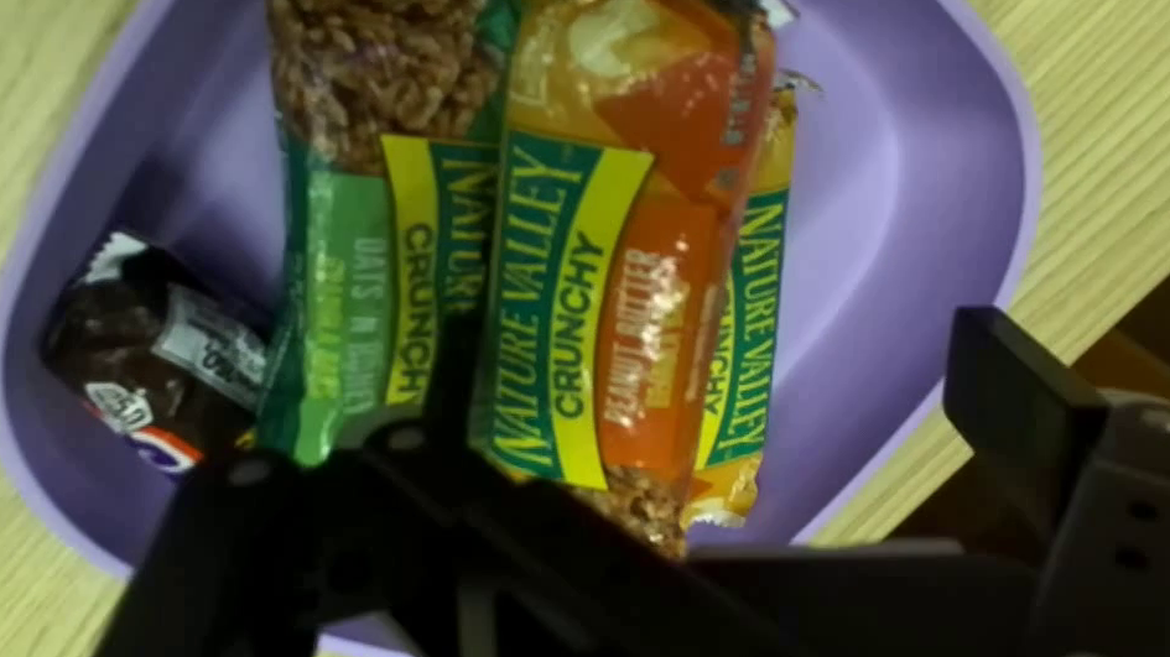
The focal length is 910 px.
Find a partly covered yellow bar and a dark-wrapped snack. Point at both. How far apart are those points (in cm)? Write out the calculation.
Partly covered yellow bar: pixel (759, 309), depth ≈ 18.1 cm
Dark-wrapped snack: pixel (150, 347), depth ≈ 15.4 cm
Difference across the image ≈ 11.0 cm
Depth difference = 18.1 − 15.4 = 2.7 cm
Total distance = √(difference across the image² + depth difference²) = √(11.0² + 2.7²) = 11.3 cm
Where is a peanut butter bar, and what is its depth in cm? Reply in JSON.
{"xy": [671, 309], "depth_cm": 15.1}
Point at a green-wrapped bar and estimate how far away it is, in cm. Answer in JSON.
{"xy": [342, 272], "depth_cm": 14.9}
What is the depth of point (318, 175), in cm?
14.4
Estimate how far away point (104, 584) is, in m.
0.217
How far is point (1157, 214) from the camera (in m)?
0.237
